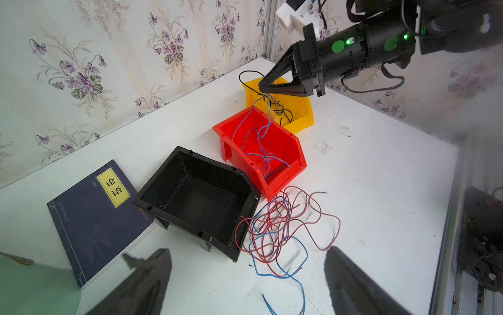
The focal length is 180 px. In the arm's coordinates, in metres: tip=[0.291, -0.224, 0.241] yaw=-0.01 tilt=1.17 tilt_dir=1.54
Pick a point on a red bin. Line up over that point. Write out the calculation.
Red bin: at (280, 143)
Where the gripper would land: (242, 294)
Offset right in the image ≈ 0.082 m
Offset up in the image ≈ 0.259 m
Image right, in the arm's axes = (cos(yaw), sin(yaw)) = (cos(-0.01), sin(-0.01)) = (1.000, -0.010)
Image up, in the arm's axes = (-sin(yaw), cos(yaw)) = (0.010, 1.000)
Move = offset right × image right + offset up × image up = 0.082 × (1.000, -0.010) + 0.259 × (0.010, 1.000) = (0.085, 0.258) m
Target = tip + move = (0.291, -0.224) + (0.085, 0.258) = (0.376, 0.034) m
Length of the move = √(0.085² + 0.258²) = 0.272 m
Lined up before moving (within 0.02 m)? 0.272 ≥ 0.02, so no
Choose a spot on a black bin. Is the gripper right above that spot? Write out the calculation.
Black bin: at (198, 193)
Where the gripper would land: (242, 294)
Offset right in the image ≈ -0.095 m
Offset up in the image ≈ 0.160 m
Image right, in the arm's axes = (cos(yaw), sin(yaw)) = (cos(-0.01), sin(-0.01)) = (1.000, -0.010)
Image up, in the arm's axes = (-sin(yaw), cos(yaw)) = (0.010, 1.000)
Move = offset right × image right + offset up × image up = -0.095 × (1.000, -0.010) + 0.160 × (0.010, 1.000) = (-0.093, 0.161) m
Target = tip + move = (0.291, -0.224) + (-0.093, 0.161) = (0.198, -0.063) m
Length of the move = √((-0.093)² + 0.161²) = 0.186 m
Lined up (within 0.02 m)? 0.186 ≥ 0.02, so no
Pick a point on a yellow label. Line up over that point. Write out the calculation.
Yellow label: at (112, 185)
Where the gripper would land: (242, 294)
Offset right in the image ≈ -0.269 m
Offset up in the image ≈ 0.168 m
Image right, in the arm's axes = (cos(yaw), sin(yaw)) = (cos(-0.01), sin(-0.01)) = (1.000, -0.010)
Image up, in the arm's axes = (-sin(yaw), cos(yaw)) = (0.010, 1.000)
Move = offset right × image right + offset up × image up = -0.269 × (1.000, -0.010) + 0.168 × (0.010, 1.000) = (-0.267, 0.171) m
Target = tip + move = (0.291, -0.224) + (-0.267, 0.171) = (0.024, -0.053) m
Length of the move = √((-0.267)² + 0.171²) = 0.317 m
Lined up before moving (within 0.02 m)? 0.317 ≥ 0.02, so no
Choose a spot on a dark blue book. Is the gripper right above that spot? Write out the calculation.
Dark blue book: at (100, 223)
Where the gripper would land: (242, 294)
Offset right in the image ≈ -0.257 m
Offset up in the image ≈ 0.096 m
Image right, in the arm's axes = (cos(yaw), sin(yaw)) = (cos(-0.01), sin(-0.01)) = (1.000, -0.010)
Image up, in the arm's axes = (-sin(yaw), cos(yaw)) = (0.010, 1.000)
Move = offset right × image right + offset up × image up = -0.257 × (1.000, -0.010) + 0.096 × (0.010, 1.000) = (-0.256, 0.099) m
Target = tip + move = (0.291, -0.224) + (-0.256, 0.099) = (0.035, -0.125) m
Length of the move = √((-0.256)² + 0.099²) = 0.274 m
Lined up (within 0.02 m)? 0.274 ≥ 0.02, so no
